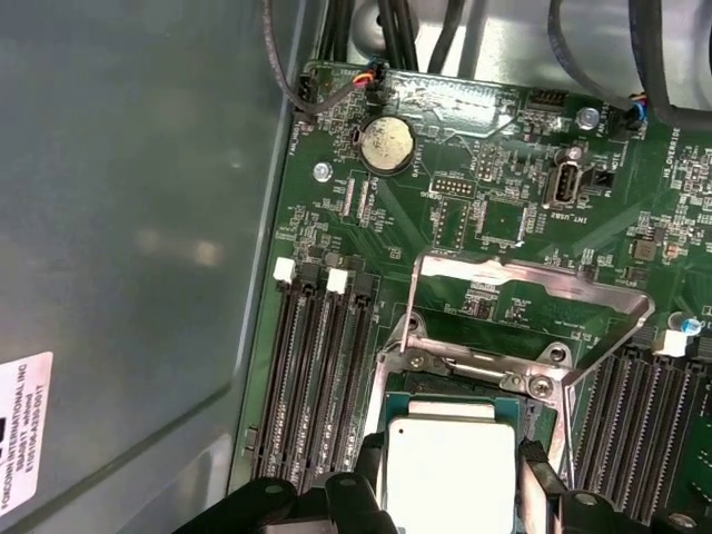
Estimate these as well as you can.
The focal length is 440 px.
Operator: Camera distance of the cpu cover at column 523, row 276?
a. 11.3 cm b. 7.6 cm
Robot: a. 11.3 cm
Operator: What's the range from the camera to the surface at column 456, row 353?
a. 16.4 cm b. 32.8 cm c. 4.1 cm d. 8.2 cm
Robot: a. 16.4 cm
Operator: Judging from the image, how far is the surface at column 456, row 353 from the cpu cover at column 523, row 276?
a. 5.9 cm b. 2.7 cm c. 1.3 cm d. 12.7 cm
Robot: a. 5.9 cm
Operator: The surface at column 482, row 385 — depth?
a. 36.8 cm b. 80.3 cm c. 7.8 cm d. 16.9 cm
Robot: d. 16.9 cm
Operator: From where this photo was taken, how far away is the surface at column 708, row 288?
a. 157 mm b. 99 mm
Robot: a. 157 mm
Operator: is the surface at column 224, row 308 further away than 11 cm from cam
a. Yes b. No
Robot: a. Yes
